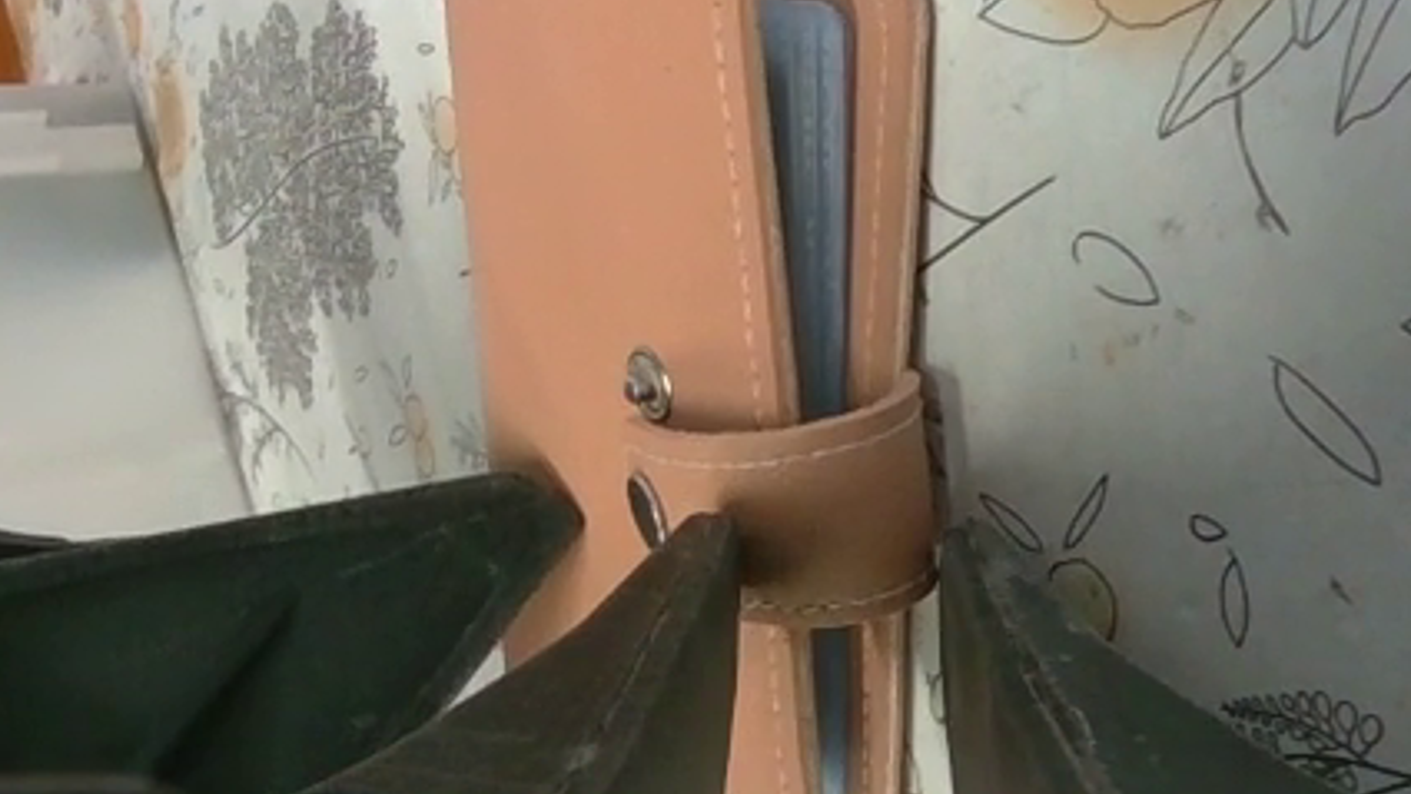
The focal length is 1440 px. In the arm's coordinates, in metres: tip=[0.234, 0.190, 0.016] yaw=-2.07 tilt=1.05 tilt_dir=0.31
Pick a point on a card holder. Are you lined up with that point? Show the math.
Card holder: pixel (632, 300)
Going straight down, the gripper lands at: (839, 558)
Gap right in the image ≈ -0.033 m
Gap up in the image ≈ 0.023 m
Image right, in the arm's axes = (cos(yaw), sin(yaw)) = (cos(-2.07), sin(-2.07)) = (-0.479, -0.878)
Image up, in the arm's axes = (-sin(yaw), cos(yaw)) = (0.878, -0.479)
Move = gap right · image right + gap up · image up = -0.033 · (-0.479, -0.878) + 0.023 · (0.878, -0.479) = (0.036, 0.018) m
New position = tip + move = (0.234, 0.190) + (0.036, 0.018) = (0.270, 0.208) m
Distance to move = √(0.036² + 0.018²) = 0.040 m
Lined up (within 0.02 m)? 0.040 ≥ 0.02, so no
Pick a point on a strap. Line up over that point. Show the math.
Strap: pixel (818, 483)
Going straight down, the gripper lands at: (839, 558)
Gap right in the image ≈ 0.000 m
Gap up in the image ≈ 0.009 m
Image right, in the arm's axes = (cos(yaw), sin(yaw)) = (cos(-2.07), sin(-2.07)) = (-0.479, -0.878)
Image up, in the arm's axes = (-sin(yaw), cos(yaw)) = (0.878, -0.479)
Move = gap right · image right + gap up · image up = 0.000 · (-0.479, -0.878) + 0.009 · (0.878, -0.479) = (0.008, -0.004) m
New position = tip + move = (0.234, 0.190) + (0.008, -0.004) = (0.242, 0.186) m
Distance to move = √(0.008² + (-0.004)²) = 0.009 m
Lined up to begin with (within 0.02 m)? 0.009 < 0.02, so yes
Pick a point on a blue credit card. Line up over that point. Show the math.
Blue credit card: pixel (808, 34)
Going straight down, the gripper lands at: (839, 558)
Gap right in the image ≈ -0.009 m
Gap up in the image ≈ 0.053 m
Image right, in the arm's axes = (cos(yaw), sin(yaw)) = (cos(-2.07), sin(-2.07)) = (-0.479, -0.878)
Image up, in the arm's axes = (-sin(yaw), cos(yaw)) = (0.878, -0.479)
Move = gap right · image right + gap up · image up = -0.009 · (-0.479, -0.878) + 0.053 · (0.878, -0.479) = (0.051, -0.017) m
New position = tip + move = (0.234, 0.190) + (0.051, -0.017) = (0.285, 0.173) m
Distance to move = √(0.051² + (-0.017)²) = 0.054 m
Lined up to begin with (within 0.02 m)? 0.054 ≥ 0.02, so no
